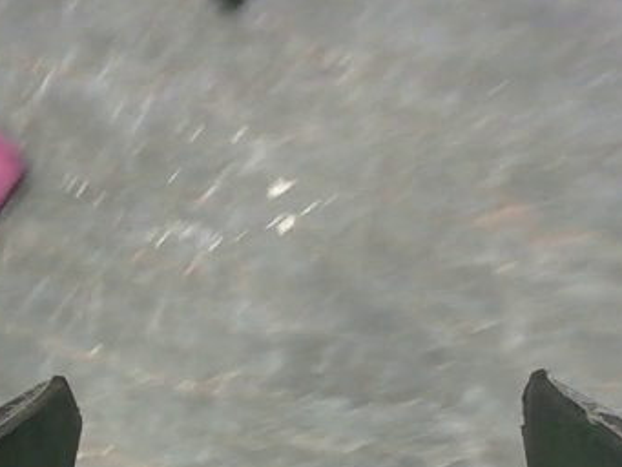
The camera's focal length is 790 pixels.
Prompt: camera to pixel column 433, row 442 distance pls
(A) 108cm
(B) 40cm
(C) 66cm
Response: (B)

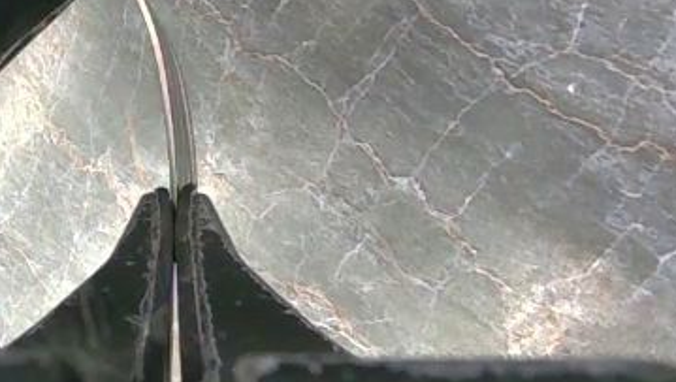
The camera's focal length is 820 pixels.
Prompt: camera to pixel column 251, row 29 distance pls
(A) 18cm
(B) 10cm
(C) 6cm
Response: (A)

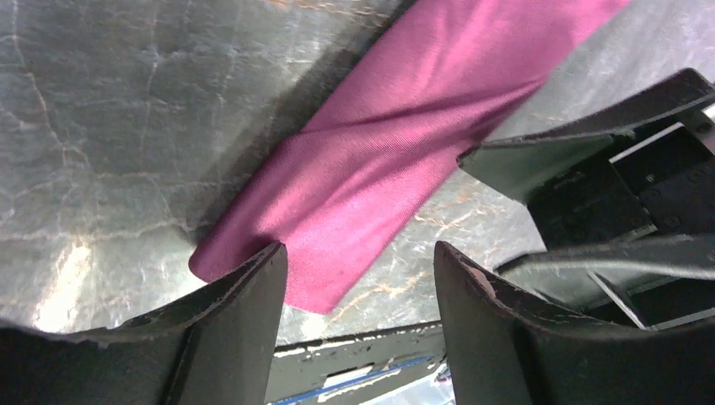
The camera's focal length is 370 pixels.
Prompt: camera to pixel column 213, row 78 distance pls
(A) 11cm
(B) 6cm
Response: (A)

